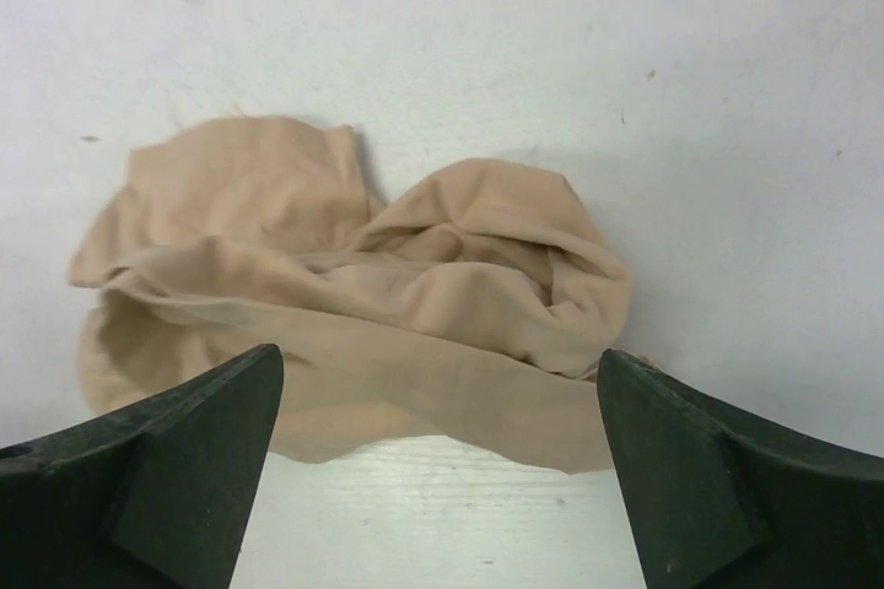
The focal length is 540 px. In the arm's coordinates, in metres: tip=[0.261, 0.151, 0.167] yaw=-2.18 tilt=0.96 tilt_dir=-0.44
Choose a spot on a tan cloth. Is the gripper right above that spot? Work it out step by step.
Tan cloth: at (436, 303)
Spot straight below the gripper: (487, 348)
Gap right in the picture ≈ -0.022 m
Gap up in the picture ≈ 0.020 m
Picture right, in the arm's axes = (cos(yaw), sin(yaw)) = (cos(-2.18), sin(-2.18)) = (-0.572, -0.820)
Picture up, in the arm's axes = (-sin(yaw), cos(yaw)) = (0.820, -0.572)
Move = gap right · picture right + gap up · picture up = -0.022 · (-0.572, -0.820) + 0.020 · (0.820, -0.572) = (0.029, 0.007) m
Target = tip + move = (0.261, 0.151) + (0.029, 0.007) = (0.290, 0.158) m
Length of the move = √(0.029² + 0.007²) = 0.030 m
Lined up (within 0.02 m)? 0.030 ≥ 0.02, so no
